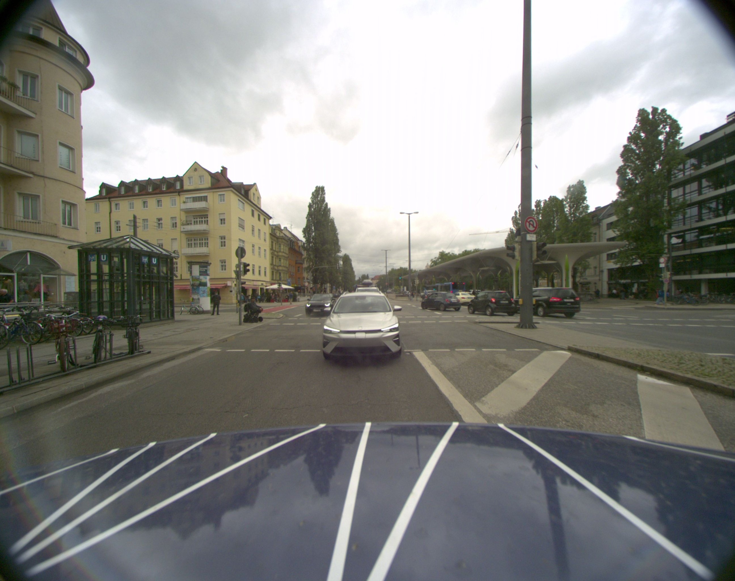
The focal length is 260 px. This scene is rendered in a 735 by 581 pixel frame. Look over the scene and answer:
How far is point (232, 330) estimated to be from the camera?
1183 centimetres

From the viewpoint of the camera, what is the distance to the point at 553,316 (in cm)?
1407

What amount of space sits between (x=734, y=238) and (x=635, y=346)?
46028mm

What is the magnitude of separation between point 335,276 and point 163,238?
4386cm

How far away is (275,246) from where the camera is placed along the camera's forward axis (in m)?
58.2

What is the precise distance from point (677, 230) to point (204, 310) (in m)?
62.0

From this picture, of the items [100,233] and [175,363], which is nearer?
[175,363]

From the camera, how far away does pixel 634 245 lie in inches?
1501

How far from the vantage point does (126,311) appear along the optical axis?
35.6ft

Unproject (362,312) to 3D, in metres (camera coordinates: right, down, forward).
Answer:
(-0.20, 0.63, 8.40)

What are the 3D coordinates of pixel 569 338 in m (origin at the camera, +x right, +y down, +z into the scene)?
(6.25, 1.40, 8.06)

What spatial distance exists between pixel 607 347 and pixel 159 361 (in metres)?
11.6

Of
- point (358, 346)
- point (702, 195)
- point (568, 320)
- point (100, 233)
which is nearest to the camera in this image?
point (358, 346)

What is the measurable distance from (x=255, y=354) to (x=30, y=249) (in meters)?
19.1

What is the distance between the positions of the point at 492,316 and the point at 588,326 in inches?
174

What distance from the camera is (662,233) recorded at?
117ft

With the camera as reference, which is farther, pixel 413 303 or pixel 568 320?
pixel 413 303

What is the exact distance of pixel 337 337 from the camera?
16.8 feet

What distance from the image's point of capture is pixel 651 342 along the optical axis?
7.66 meters

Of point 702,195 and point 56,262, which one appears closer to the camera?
point 56,262

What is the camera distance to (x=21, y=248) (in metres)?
14.8

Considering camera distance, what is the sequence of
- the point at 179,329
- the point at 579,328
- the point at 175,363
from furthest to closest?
the point at 179,329 > the point at 579,328 > the point at 175,363

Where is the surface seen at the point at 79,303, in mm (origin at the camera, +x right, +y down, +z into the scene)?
(-12124, 448, 10798)
